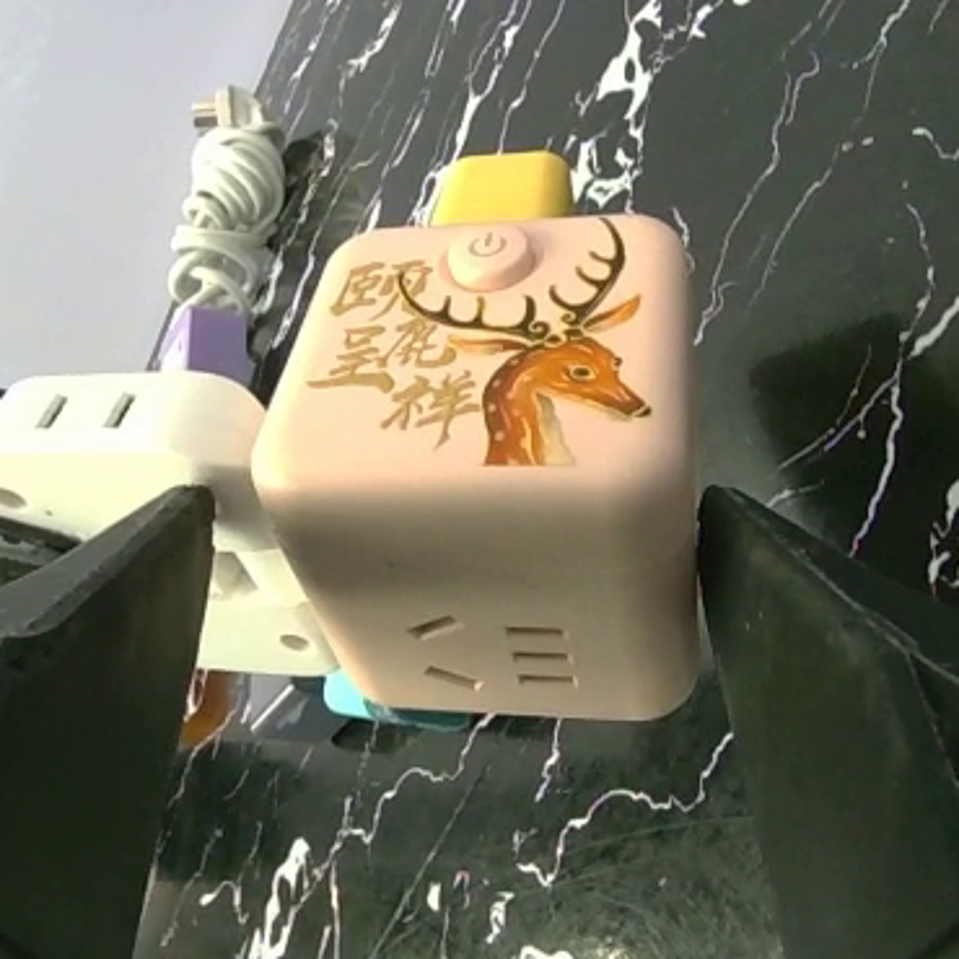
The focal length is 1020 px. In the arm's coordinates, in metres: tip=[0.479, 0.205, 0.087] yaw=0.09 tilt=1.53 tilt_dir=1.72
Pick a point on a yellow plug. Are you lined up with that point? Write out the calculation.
Yellow plug: at (519, 182)
Spot straight below the gripper: (451, 506)
Error right in the picture ≈ 0.005 m
Error up in the picture ≈ 0.070 m
Picture right, in the arm's axes = (cos(yaw), sin(yaw)) = (cos(0.09), sin(0.09)) = (0.996, 0.090)
Picture up, in the arm's axes = (-sin(yaw), cos(yaw)) = (-0.090, 0.996)
Move = error right * picture right + error up * picture up = 0.005 * (0.996, 0.090) + 0.070 * (-0.090, 0.996) = (-0.001, 0.070) m
New position = tip + move = (0.479, 0.205) + (-0.001, 0.070) = (0.478, 0.275) m
Distance to move = sqrt((-0.001)^2 + 0.070^2) = 0.070 m
Lined up (within 0.02 m)? 0.070 >= 0.02, so no
